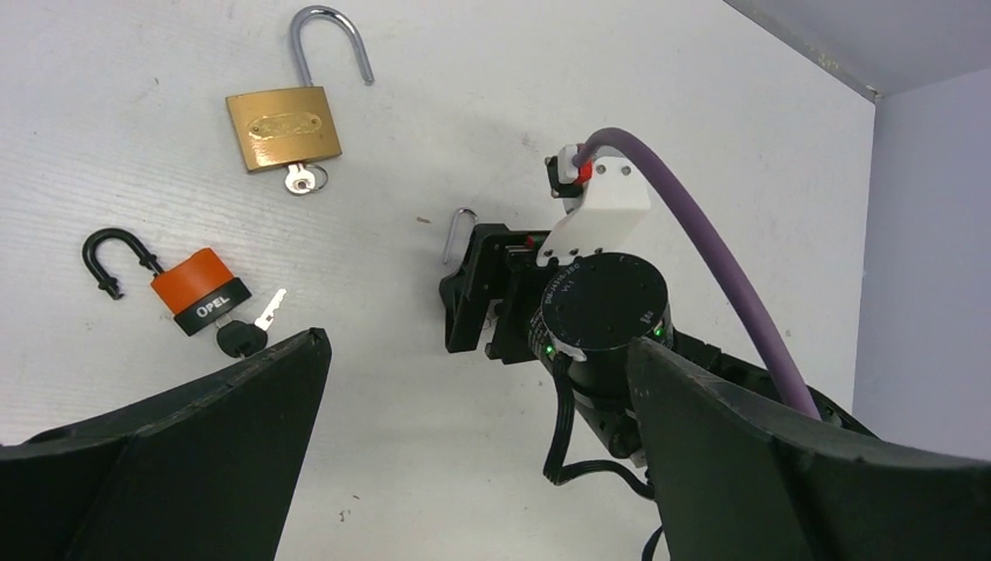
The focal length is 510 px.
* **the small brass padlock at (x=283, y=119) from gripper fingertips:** 0.279 meters
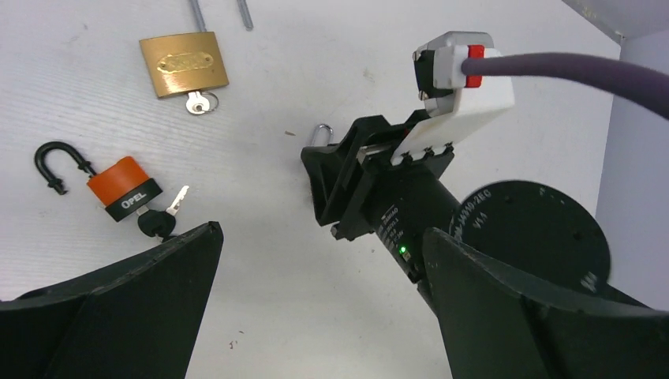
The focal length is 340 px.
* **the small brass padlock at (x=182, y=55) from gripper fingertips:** 0.252 meters
